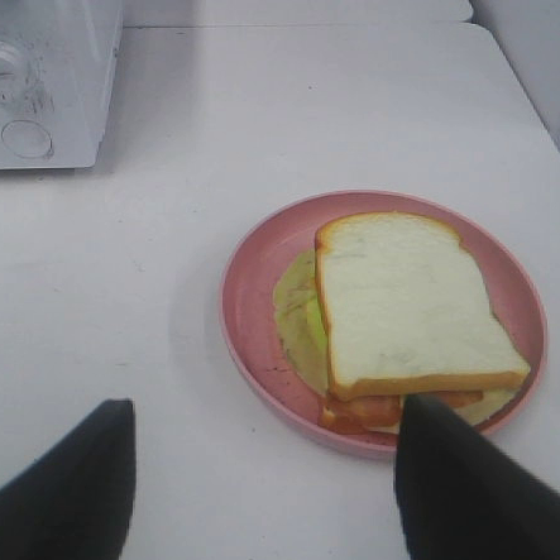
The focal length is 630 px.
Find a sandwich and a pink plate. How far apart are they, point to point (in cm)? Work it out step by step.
Sandwich: at (406, 317), depth ~ 37.0 cm
Pink plate: at (255, 271), depth ~ 44.5 cm
Difference across the image ~ 9.4 cm
Depth difference = 44.5 - 37.0 = 7.5 cm
Distance = sqrt(difference across the image**2 + depth difference**2) = sqrt(9.4**2 + 7.5**2) = 12.0 cm
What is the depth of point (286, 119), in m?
0.580
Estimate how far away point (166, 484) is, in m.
0.360
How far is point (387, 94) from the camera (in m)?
0.608
